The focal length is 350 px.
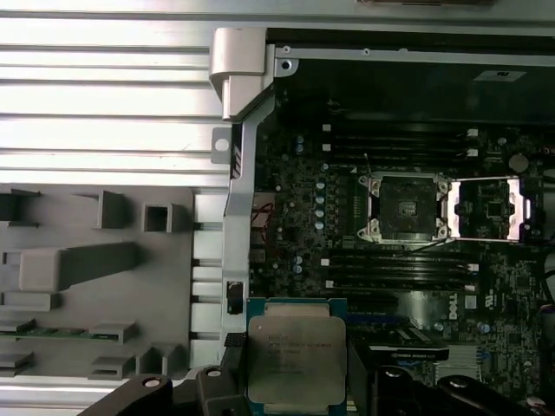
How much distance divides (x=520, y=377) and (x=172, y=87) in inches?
19.08

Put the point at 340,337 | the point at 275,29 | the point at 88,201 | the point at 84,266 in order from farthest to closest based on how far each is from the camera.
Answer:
the point at 88,201, the point at 84,266, the point at 275,29, the point at 340,337

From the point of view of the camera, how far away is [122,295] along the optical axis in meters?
0.371

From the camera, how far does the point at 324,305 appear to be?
0.522ft

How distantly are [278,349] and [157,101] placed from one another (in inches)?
13.00

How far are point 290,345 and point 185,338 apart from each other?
25.6 centimetres

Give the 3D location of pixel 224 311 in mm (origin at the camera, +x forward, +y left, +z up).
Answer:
(207, 31, -60)

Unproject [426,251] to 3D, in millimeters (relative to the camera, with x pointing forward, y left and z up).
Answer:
(354, -155, -41)

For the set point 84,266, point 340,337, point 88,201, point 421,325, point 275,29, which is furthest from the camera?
point 88,201

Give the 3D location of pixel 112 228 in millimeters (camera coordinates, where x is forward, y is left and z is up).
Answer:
(357, 170, -17)

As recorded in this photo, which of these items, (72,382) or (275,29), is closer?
(275,29)

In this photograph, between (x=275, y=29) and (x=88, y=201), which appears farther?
(x=88, y=201)

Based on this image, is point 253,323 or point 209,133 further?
point 209,133

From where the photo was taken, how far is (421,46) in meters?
0.213

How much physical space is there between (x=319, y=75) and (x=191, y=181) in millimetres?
198

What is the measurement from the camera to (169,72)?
1.277 ft

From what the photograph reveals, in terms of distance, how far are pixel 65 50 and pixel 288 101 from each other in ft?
0.915

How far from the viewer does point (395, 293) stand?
354 millimetres

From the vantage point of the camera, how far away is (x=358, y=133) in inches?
14.13

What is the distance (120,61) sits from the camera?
0.391 meters

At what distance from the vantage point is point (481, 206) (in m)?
0.356

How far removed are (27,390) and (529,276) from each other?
55.1 cm

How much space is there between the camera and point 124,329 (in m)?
0.349
